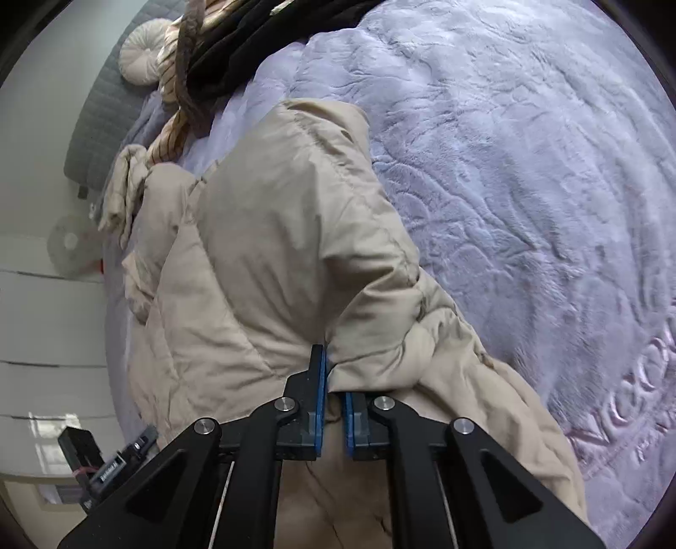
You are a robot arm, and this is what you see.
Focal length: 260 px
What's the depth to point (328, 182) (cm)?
9.7
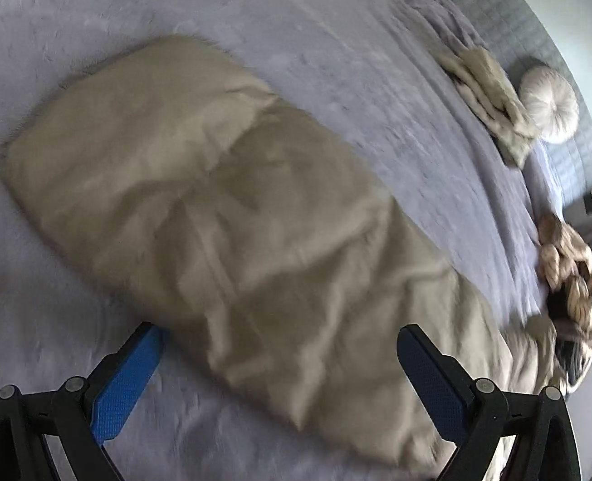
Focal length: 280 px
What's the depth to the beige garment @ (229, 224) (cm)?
11.2
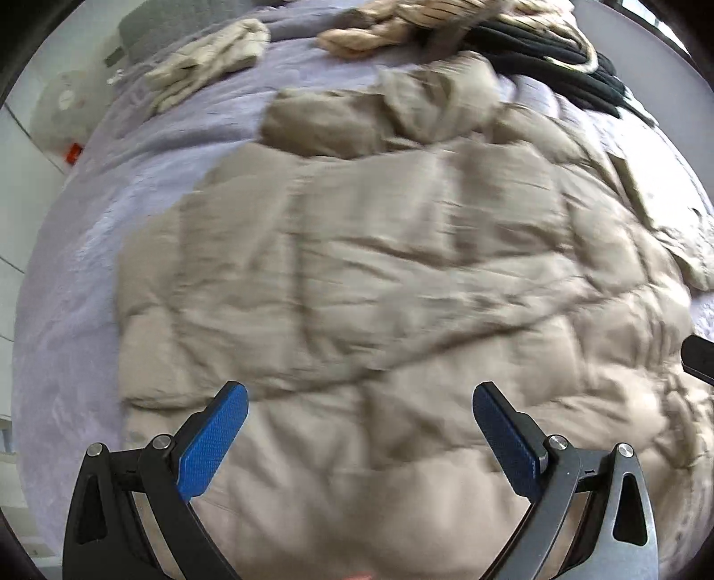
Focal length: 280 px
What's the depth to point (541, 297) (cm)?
12.0
